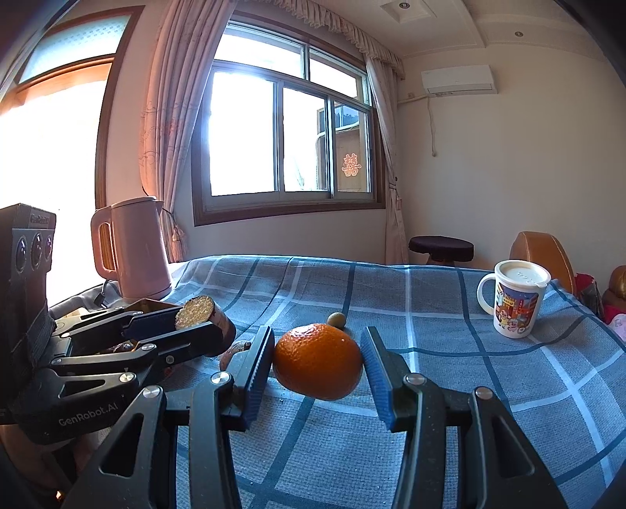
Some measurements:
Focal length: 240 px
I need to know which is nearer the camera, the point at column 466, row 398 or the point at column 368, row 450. point at column 466, row 398
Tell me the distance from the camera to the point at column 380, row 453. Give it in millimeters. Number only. 143
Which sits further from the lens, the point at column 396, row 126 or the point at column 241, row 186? point at column 396, row 126
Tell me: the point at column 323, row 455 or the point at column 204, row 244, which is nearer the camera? point at column 323, row 455
